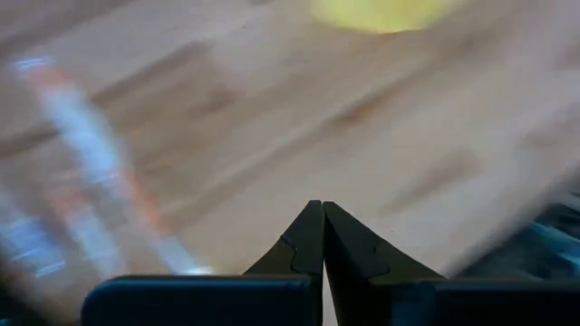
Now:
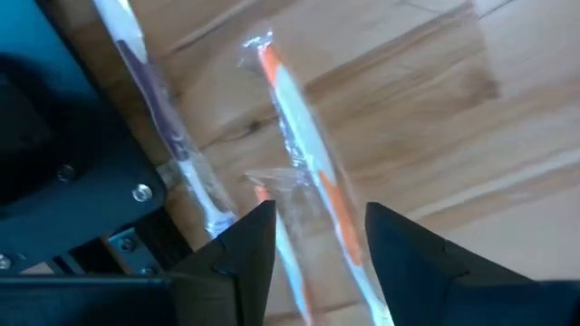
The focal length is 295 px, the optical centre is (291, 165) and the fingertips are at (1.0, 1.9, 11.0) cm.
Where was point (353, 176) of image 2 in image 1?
[143, 168]
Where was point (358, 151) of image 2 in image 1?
[142, 147]
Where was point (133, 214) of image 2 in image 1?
out of view
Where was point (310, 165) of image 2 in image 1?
[102, 161]
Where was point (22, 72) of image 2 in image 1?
out of view
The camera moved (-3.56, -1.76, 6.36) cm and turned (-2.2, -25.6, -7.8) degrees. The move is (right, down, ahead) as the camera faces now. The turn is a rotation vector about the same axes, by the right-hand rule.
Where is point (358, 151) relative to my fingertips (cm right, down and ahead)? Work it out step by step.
Same point in image 1: (142, 147)
Lens distortion: small
Corrected for the turn = (142, 147) rotated by (2.2, 25.6, 7.8) degrees = (288, 128)
Shift in x = 288 - 358 = -70 px
Pixels from centre = 288 - 291 = -3 px
Depth = (focal length · move right - pixels from centre · move ahead) / shift = (295 · (-3.56) - (-3) · 6.36) / (-70) = (-1050.2 - (-19.08)) / (-70) = -1031.12 / (-70) = 14.7 cm
Right of the camera = (x - centre x) · depth / focal length = (358 - 291) · 14.7 / 295 = 3.3 cm
Down from the camera = (y - centre y) · depth / focal length = (151 - 165) · 14.7 / 295 = -0.7 cm
Offset = (right, down, depth) - fingertips = (3.3, -0.7, 14.7) - (1.0, 1.9, 11.0) = (2.3, -2.6, 3.7) cm
Between the fingers? no
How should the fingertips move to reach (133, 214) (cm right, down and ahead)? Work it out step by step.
Same point in image 1: out of view, so can't triangulate
Depth ≈ 13.7 cm
Right of the camera = (x - centre x) · depth / focal length = (133 - 291) · 13.7 / 295 = -7.3 cm
Down from the camera = (y - centre y) · depth / focal length = (214 - 165) · 13.7 / 295 = 2.3 cm
Offset = (right, down, depth) - fingertips = (-7.3, 2.3, 13.7) - (1.0, 1.9, 11.0) = (-8.3, 0.4, 2.7) cm
Between the fingers? no
